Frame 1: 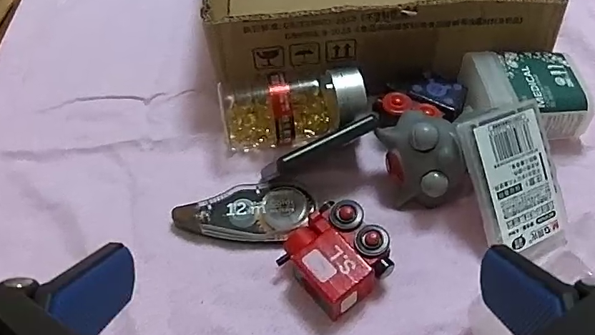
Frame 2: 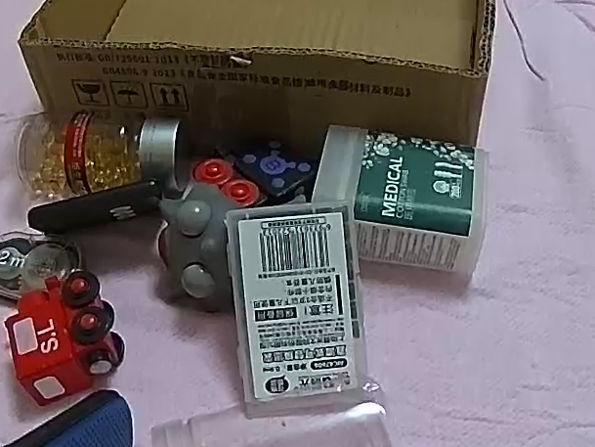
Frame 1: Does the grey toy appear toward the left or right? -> right
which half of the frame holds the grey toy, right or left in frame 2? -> left
